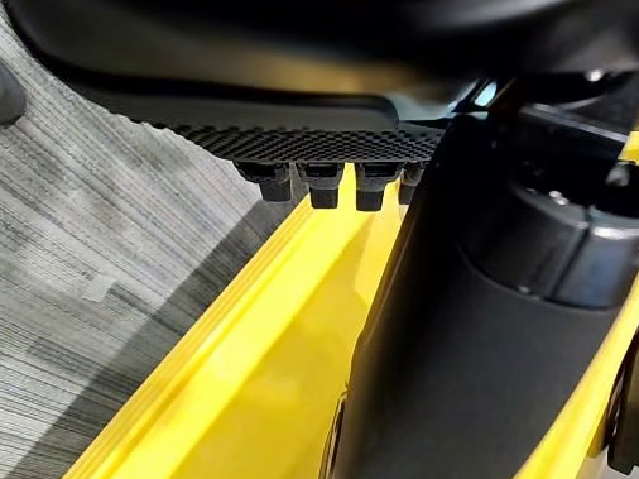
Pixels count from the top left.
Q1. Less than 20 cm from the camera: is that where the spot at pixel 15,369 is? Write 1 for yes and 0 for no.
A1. 0

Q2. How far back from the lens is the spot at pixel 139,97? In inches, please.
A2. ~2.5 in

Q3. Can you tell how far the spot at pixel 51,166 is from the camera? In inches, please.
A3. ~20.3 in

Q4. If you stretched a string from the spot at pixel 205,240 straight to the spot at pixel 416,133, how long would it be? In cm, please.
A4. ~64.4 cm

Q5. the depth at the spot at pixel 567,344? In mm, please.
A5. ~57 mm

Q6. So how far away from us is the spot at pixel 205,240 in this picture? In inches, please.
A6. ~26.8 in

